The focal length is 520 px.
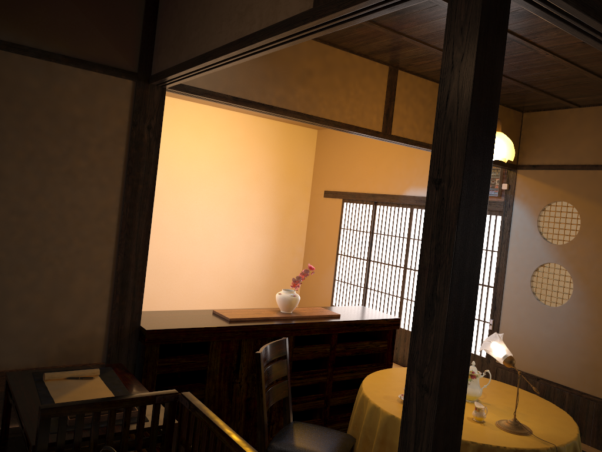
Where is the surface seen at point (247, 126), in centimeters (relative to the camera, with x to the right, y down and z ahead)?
(-78, -122, 755)

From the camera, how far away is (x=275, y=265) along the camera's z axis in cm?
800

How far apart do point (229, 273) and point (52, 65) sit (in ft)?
16.5

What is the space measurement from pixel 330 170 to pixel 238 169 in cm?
141

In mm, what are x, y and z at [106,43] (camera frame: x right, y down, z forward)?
(-1121, -960, 2998)

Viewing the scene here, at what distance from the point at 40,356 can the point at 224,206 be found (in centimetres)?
462

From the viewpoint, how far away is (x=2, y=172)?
9.00 feet

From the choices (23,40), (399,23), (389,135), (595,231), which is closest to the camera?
(23,40)

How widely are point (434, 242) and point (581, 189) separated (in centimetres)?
425

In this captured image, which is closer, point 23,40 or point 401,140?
point 23,40

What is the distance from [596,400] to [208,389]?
3.44 m

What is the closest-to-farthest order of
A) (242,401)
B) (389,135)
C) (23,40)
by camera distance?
(23,40)
(242,401)
(389,135)

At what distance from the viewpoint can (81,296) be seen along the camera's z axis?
301 centimetres

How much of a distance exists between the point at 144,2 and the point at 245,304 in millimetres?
5328

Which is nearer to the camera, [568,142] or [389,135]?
[389,135]

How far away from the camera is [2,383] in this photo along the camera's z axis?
9.19ft

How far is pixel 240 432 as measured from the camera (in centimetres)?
359

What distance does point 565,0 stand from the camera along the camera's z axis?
143cm

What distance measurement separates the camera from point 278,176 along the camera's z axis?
7917 millimetres

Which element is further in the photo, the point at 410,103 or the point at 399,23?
the point at 410,103

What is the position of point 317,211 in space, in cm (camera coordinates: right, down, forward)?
(26, 1, 810)

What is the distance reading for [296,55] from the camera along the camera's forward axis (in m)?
3.74

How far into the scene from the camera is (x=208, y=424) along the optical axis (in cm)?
205
